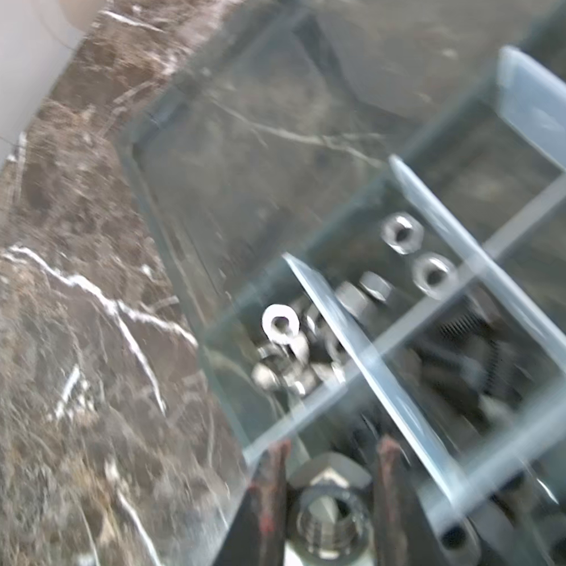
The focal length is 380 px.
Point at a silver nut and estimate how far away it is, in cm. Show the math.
Position in the image: (401, 231)
Endpoints: (387, 218), (419, 248)
Size in the image = √((419 − 387)² + (248 − 218)²) = 44 px
True size ≈ 2.6 cm
Distance from the camera = focal length × true size / size in the image = 380 × 2.6 / 44 = 22.5 cm
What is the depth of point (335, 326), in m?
0.184
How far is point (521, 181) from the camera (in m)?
0.224
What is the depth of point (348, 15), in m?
0.291
